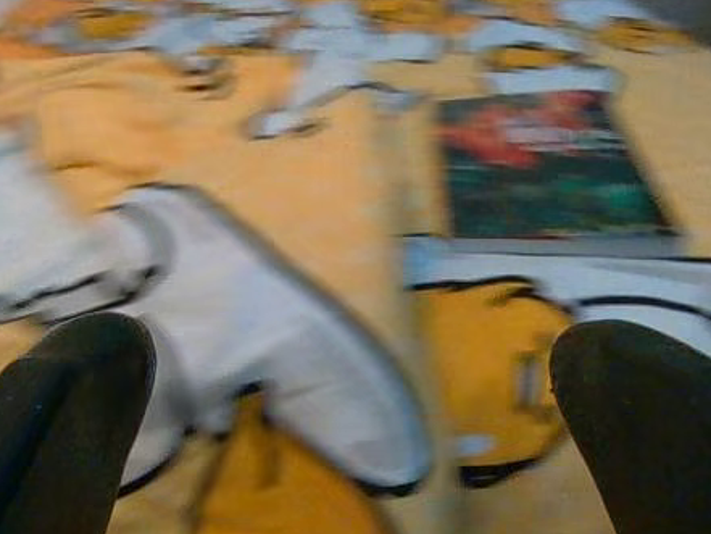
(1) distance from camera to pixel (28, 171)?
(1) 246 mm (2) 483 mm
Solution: 2
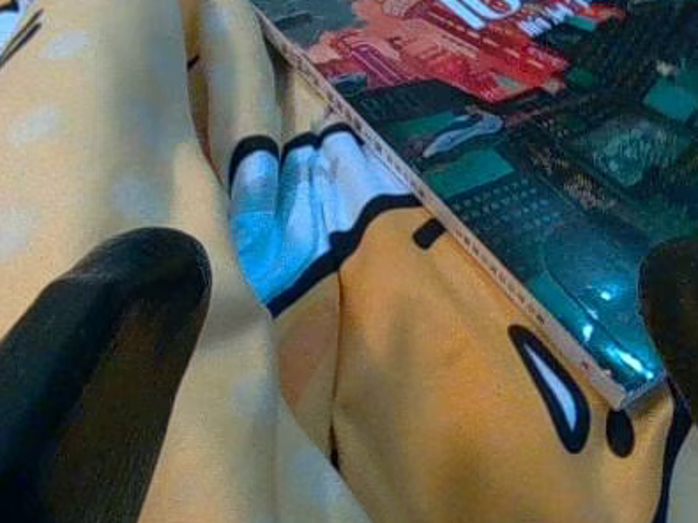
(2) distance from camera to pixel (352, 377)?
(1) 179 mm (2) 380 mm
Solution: 1
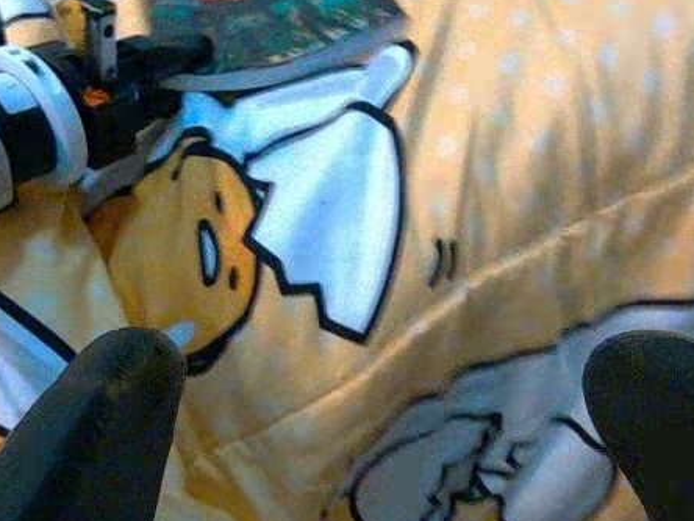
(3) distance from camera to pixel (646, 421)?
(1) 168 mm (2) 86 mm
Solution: 2
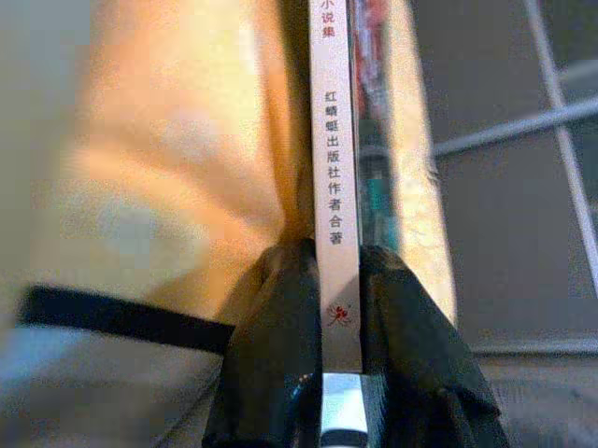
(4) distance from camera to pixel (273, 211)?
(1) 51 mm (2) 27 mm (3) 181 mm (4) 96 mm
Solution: 4
